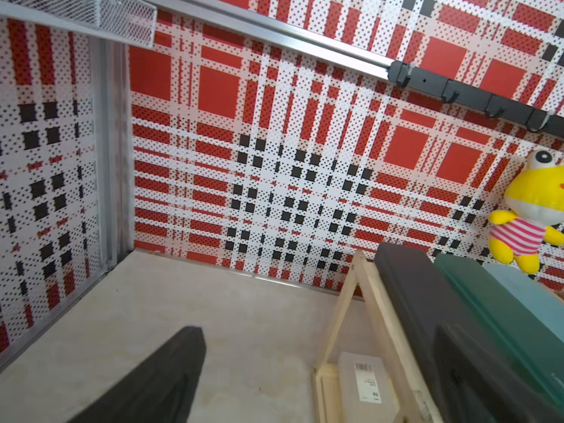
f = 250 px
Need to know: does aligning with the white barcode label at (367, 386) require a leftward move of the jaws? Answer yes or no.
No

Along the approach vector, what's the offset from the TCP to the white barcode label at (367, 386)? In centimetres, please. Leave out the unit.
14.8

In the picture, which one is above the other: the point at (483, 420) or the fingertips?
The fingertips

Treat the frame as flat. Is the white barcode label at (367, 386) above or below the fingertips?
Below

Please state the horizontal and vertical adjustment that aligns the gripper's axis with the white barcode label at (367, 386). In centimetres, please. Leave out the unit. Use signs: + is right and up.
[7.3, -31.1]

